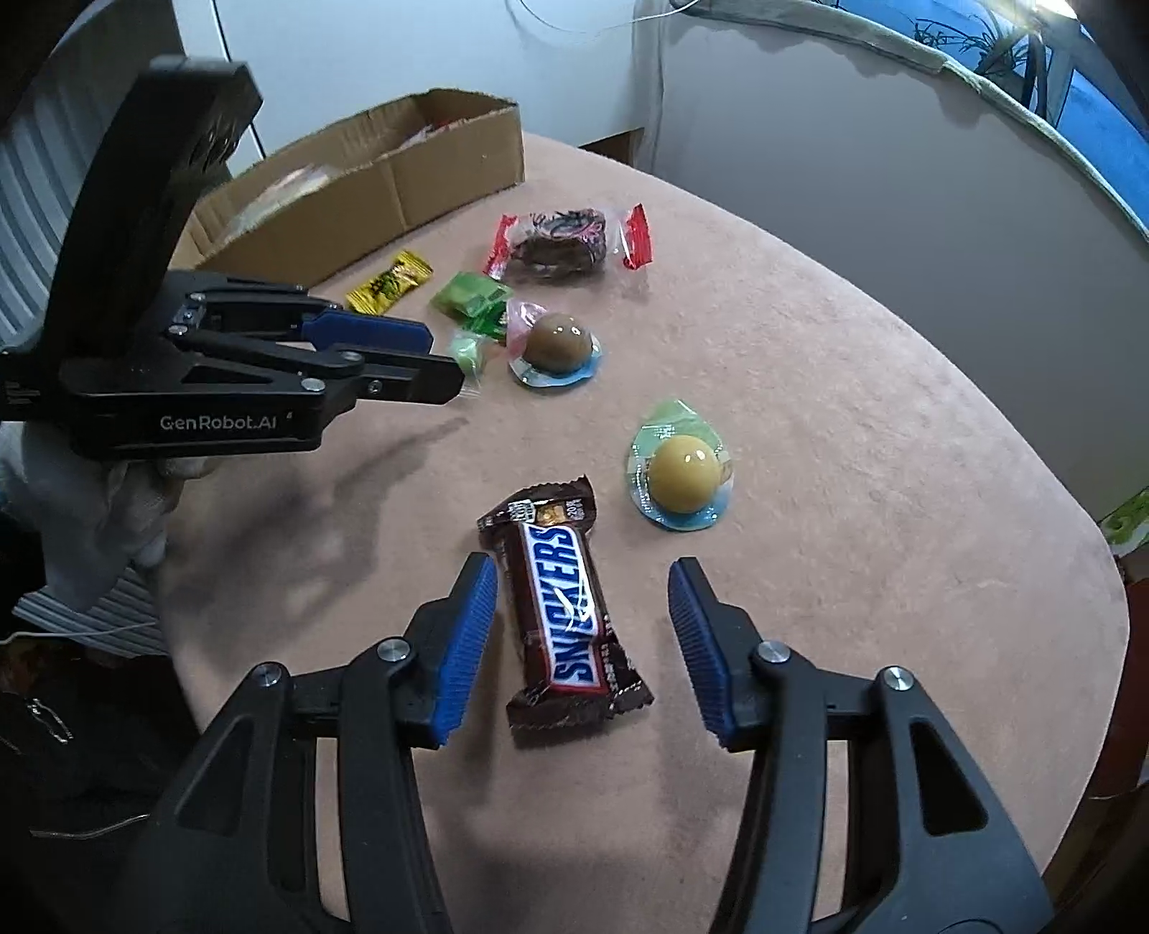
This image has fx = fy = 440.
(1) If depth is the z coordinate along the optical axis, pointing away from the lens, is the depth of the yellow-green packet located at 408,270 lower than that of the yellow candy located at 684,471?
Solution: no
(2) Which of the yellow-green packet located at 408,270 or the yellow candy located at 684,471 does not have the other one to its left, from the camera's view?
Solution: the yellow-green packet
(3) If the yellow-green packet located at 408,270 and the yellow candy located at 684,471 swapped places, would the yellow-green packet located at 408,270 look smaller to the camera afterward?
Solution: no
